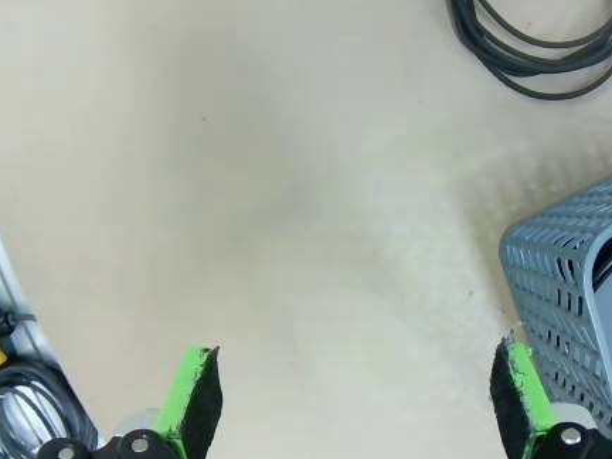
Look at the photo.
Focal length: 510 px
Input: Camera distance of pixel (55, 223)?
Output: Roughly 316mm from the viewpoint.
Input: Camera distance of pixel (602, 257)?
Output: Roughly 308mm from the viewpoint.
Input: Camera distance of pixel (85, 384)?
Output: Roughly 325mm from the viewpoint.
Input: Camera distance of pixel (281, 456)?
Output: Roughly 331mm from the viewpoint.
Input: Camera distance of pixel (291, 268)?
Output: Roughly 320mm from the viewpoint.
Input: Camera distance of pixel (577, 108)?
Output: Roughly 312mm from the viewpoint.
